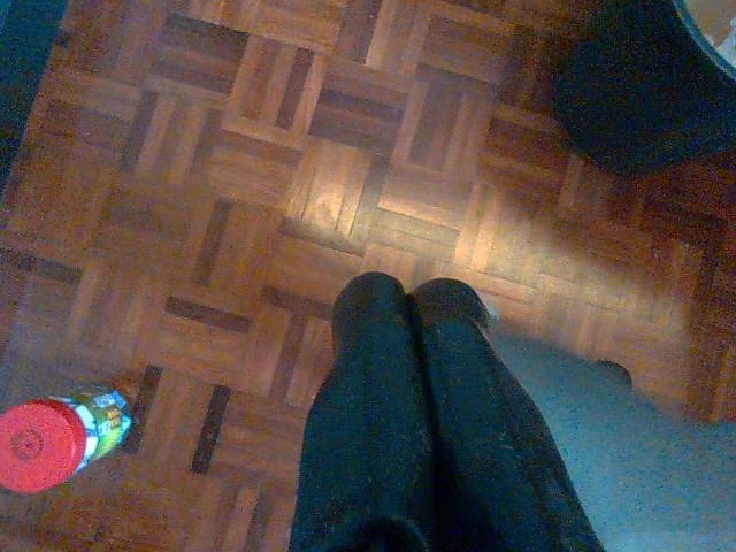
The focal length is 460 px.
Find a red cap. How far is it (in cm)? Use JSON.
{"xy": [52, 439], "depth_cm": 50.8}
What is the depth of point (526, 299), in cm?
64.4
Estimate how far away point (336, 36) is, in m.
0.658
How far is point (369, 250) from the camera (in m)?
0.642
